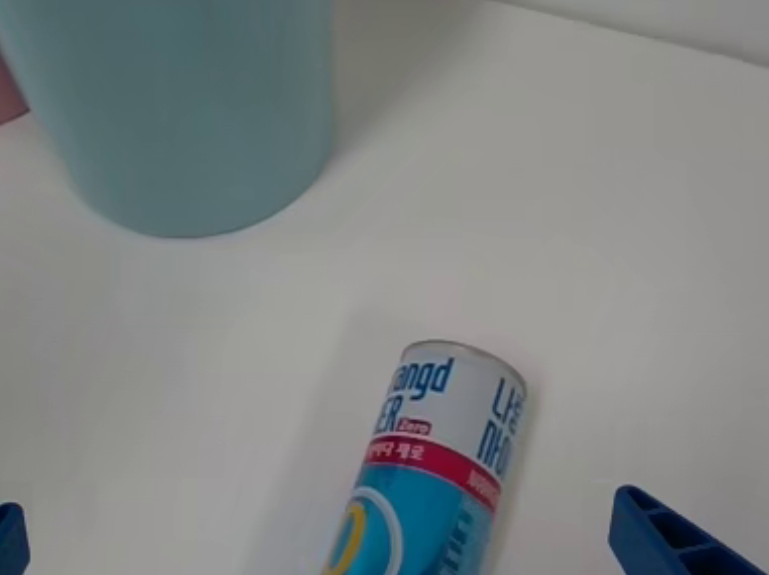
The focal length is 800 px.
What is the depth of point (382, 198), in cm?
40.8
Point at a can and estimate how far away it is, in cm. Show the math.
Position in the image: (406, 539)
Edges: (346, 512), (484, 558)
Span in pixels = √((484 - 346)² + (558 - 512)²) = 145 px
Actual span ≈ 5.1 cm
Distance from the camera = focal length · actual span / span in pixels = 800 · 5.1 / 145 = 28.1 cm
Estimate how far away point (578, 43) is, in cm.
45.9
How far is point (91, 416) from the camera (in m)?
0.353
